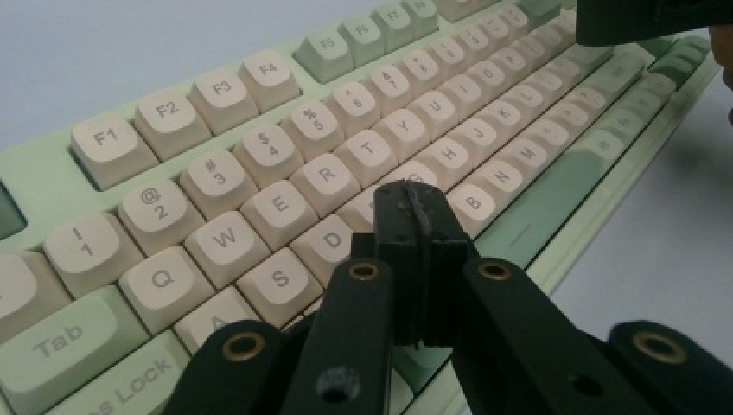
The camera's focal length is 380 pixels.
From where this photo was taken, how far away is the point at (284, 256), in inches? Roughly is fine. About 4 in.
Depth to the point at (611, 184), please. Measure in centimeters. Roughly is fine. It's 15 cm away.
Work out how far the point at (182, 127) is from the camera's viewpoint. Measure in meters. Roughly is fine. The point at (182, 127) sits about 0.12 m away.
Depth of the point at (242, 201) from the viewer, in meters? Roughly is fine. I'd estimate 0.12 m.
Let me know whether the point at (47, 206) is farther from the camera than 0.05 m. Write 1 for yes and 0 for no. 1
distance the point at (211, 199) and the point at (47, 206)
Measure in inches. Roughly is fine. I get 2 in.
